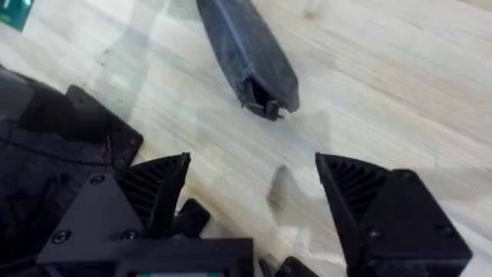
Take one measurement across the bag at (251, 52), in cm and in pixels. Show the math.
Actual size ≈ 8.1 cm
Edges: (221, 68), (275, 40)
Size in the image = √((275 − 221)² + (68 − 40)²) = 61 px
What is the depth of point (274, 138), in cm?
40.2
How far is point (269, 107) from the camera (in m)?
0.344
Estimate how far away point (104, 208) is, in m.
0.123
